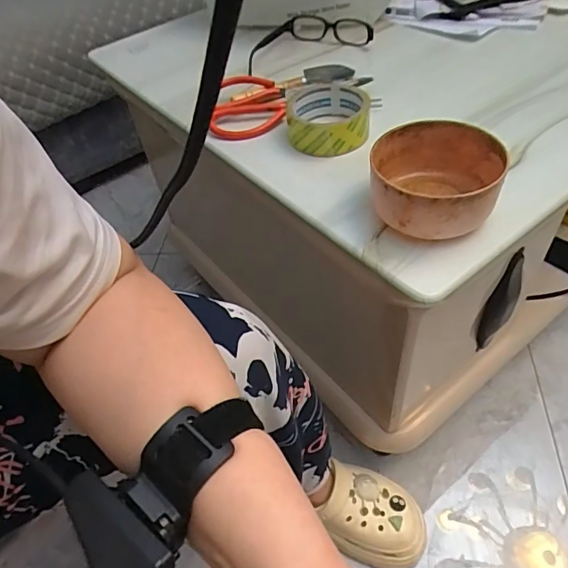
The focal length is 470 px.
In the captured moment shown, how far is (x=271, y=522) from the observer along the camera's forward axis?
208 mm

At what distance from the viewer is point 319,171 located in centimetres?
52.2

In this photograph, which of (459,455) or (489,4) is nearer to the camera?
(489,4)

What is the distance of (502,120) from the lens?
51.7 centimetres

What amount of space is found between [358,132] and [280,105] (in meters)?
0.125

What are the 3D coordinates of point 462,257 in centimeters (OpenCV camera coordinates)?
(14.7, -2.1, 38.7)

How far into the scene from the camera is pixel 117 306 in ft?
0.874

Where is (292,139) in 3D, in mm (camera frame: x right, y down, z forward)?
(10, -161, 525)

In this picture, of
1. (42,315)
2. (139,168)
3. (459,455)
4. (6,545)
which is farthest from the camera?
(139,168)

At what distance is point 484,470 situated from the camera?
0.753 m

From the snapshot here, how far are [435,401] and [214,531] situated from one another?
0.532 m

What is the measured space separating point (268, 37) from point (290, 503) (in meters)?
0.638

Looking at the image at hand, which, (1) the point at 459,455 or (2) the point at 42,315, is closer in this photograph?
(2) the point at 42,315

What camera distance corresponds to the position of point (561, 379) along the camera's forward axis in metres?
0.839

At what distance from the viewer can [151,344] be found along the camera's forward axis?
25.6 centimetres

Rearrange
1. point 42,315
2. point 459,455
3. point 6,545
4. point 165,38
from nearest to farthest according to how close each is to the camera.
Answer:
point 42,315
point 6,545
point 165,38
point 459,455

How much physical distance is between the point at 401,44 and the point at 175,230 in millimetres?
579

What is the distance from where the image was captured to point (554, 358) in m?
0.864

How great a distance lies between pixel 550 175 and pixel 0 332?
467 mm

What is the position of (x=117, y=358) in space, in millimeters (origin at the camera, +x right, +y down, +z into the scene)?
(-90, 40, 254)

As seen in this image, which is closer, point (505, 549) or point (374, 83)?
point (374, 83)

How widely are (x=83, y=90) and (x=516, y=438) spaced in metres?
1.106

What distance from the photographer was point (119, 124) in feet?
3.656
